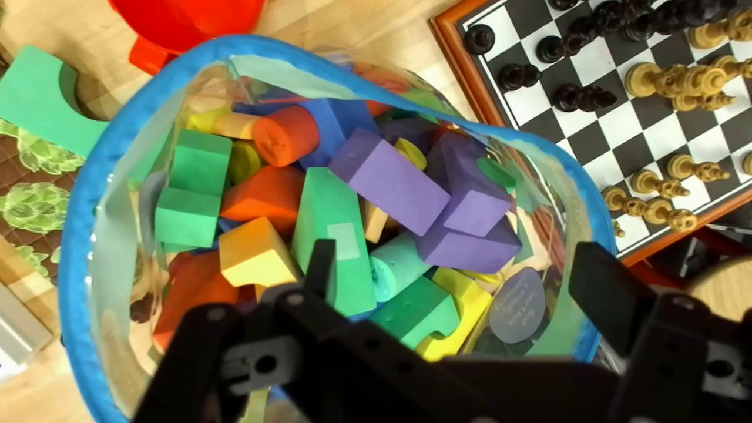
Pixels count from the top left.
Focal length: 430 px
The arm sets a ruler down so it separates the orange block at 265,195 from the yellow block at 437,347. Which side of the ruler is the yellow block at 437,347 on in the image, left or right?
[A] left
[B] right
B
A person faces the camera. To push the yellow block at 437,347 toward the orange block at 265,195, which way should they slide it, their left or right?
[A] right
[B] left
A
